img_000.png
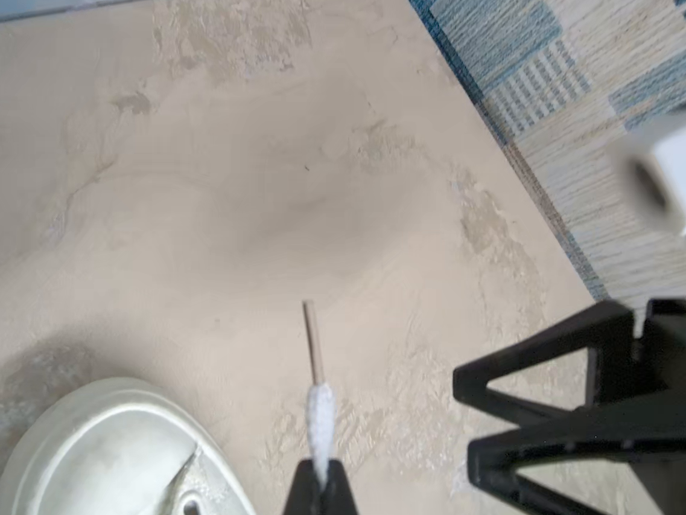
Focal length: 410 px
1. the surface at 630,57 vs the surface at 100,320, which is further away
the surface at 630,57
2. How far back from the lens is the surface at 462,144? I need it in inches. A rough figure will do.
approx. 18 in
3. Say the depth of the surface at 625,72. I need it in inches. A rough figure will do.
approx. 18 in
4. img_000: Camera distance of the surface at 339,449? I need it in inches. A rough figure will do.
approx. 11 in
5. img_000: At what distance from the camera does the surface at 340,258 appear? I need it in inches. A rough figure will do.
approx. 13 in
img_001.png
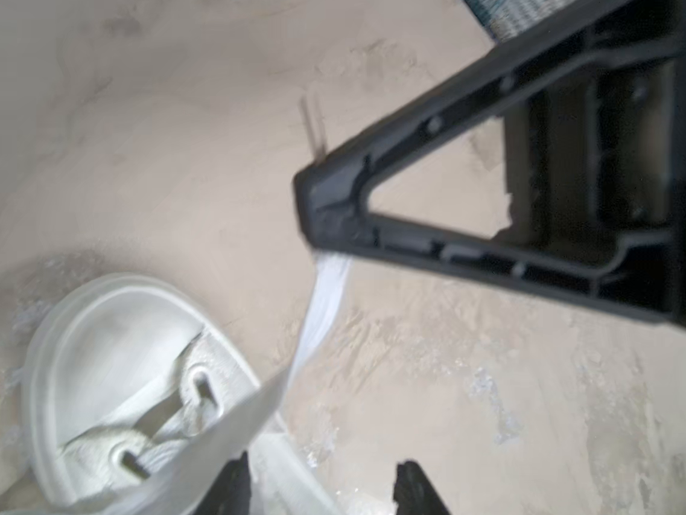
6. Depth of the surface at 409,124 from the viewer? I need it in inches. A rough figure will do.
approx. 3 in
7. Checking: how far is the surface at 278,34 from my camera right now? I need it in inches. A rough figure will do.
approx. 13 in
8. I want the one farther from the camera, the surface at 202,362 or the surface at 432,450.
the surface at 432,450
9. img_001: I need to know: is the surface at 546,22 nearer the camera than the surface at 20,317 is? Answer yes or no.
yes
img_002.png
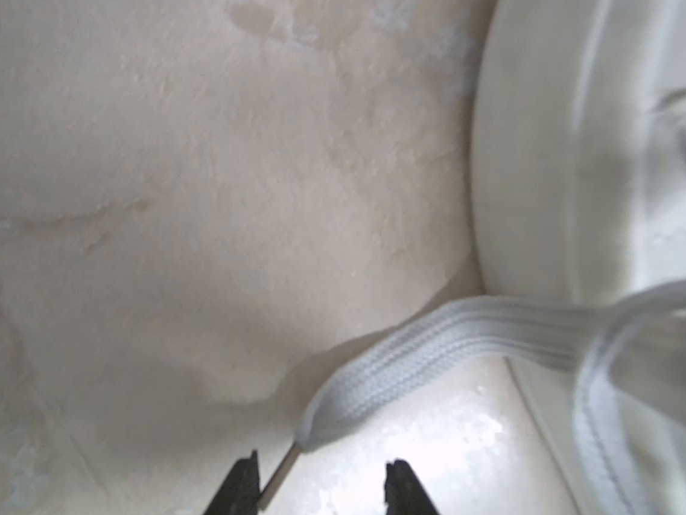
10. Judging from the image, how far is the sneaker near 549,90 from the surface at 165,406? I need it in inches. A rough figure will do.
approx. 5 in
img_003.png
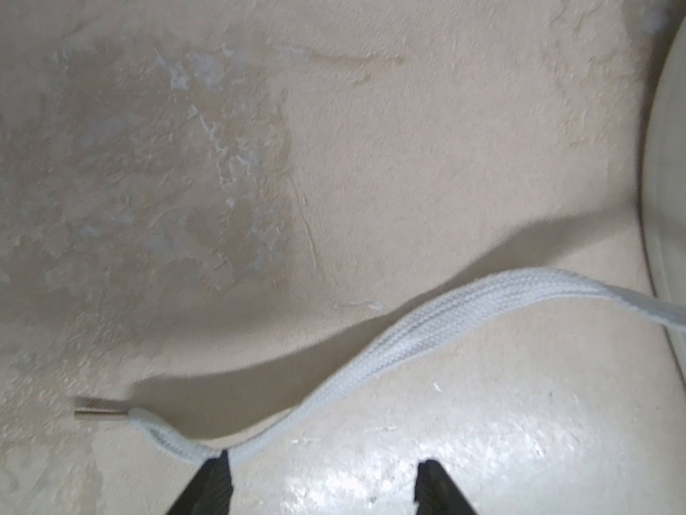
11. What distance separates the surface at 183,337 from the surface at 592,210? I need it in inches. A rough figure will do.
approx. 6 in
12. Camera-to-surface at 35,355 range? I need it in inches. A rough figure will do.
approx. 5 in
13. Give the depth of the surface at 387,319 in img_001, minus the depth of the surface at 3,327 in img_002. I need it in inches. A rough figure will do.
8 in
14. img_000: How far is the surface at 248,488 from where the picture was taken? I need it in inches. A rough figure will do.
approx. 9 in
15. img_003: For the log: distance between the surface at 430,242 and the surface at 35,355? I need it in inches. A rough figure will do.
approx. 6 in
